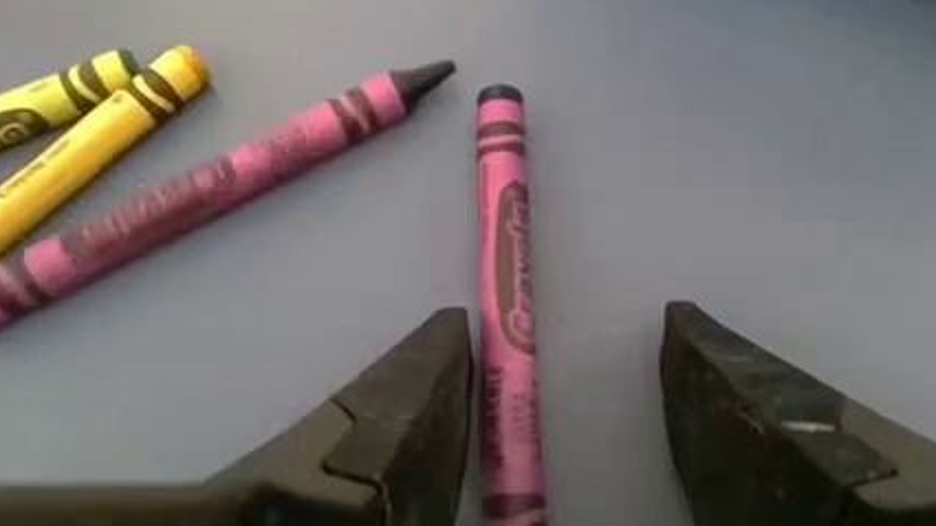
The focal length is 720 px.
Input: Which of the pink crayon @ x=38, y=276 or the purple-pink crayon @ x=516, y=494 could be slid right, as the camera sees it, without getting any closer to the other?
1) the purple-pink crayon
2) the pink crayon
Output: 1) the purple-pink crayon
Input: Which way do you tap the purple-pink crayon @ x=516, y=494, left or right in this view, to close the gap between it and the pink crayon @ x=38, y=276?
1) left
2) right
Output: 1) left
